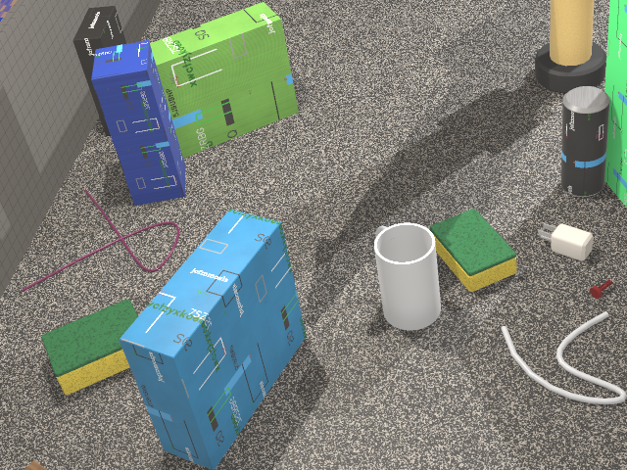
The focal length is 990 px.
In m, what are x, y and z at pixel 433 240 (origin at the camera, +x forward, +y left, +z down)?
(1.062, -0.128, 0.006)

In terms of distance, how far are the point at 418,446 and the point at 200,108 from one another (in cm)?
61.0

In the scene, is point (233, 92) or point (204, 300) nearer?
point (204, 300)

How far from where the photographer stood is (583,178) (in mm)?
1208

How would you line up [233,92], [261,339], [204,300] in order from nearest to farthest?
[204,300] < [261,339] < [233,92]

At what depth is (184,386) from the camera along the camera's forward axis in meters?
0.919

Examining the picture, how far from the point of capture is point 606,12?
60.75 inches

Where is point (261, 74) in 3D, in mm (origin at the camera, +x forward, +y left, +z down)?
(1394, 74, -225)

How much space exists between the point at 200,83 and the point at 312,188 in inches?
8.42

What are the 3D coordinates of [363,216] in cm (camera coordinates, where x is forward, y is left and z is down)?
(126.5, -6.4, -2.3)

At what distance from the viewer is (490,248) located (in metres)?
1.142

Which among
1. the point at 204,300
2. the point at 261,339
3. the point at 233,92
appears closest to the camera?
the point at 204,300

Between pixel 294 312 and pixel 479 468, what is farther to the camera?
pixel 294 312

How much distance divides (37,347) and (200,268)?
1.017 feet

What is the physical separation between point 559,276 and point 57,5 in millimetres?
987

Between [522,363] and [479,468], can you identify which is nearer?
[479,468]

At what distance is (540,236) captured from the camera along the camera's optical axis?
1.178 meters

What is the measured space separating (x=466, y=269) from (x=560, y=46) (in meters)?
0.427

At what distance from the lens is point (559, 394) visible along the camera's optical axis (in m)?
1.010

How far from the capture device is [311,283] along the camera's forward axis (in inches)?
46.77

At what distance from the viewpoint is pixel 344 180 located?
132.6 cm

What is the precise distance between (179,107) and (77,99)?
44.6 cm

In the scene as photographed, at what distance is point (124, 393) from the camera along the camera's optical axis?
1101mm
